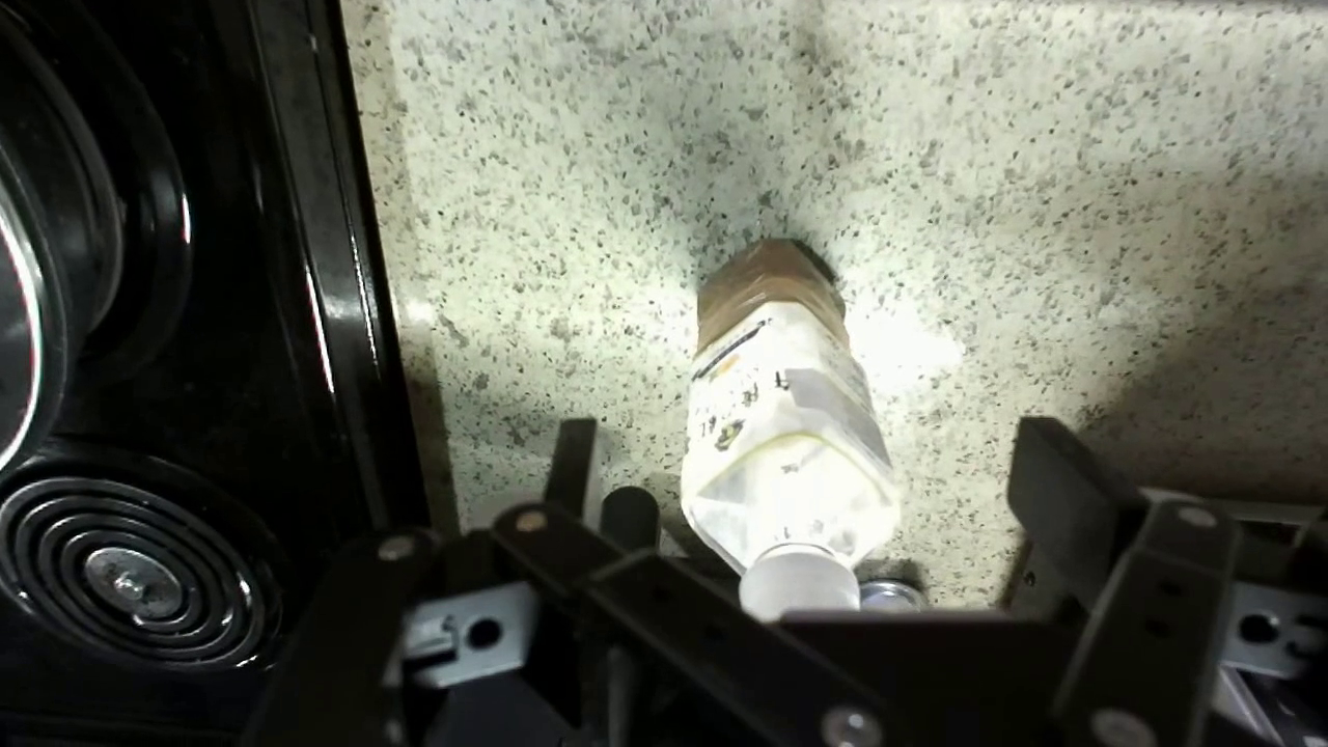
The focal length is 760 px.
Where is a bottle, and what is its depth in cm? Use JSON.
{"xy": [791, 494], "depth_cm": 22.5}
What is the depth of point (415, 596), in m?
0.099
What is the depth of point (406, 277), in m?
0.384
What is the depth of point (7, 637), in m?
0.462
